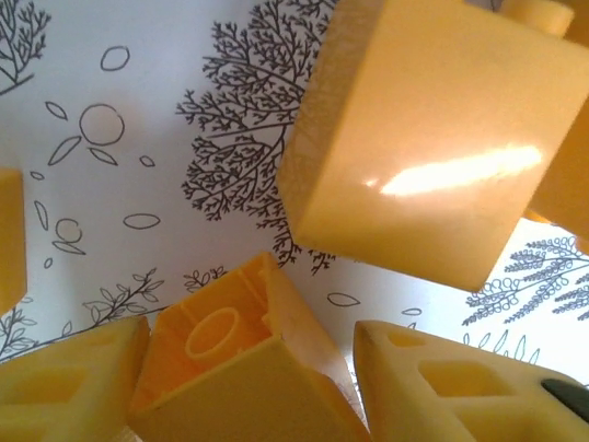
Someone behind the camera has a finger on the big yellow brick @ (429, 149). Should I tell them to slide it left or right to reach the small yellow brick @ (232, 357)?
Answer:
left
When a scanner sweeps this picture from top to bottom, does it reach the small yellow brick @ (232, 357) later than the big yellow brick @ (429, 149)?
Answer:
yes
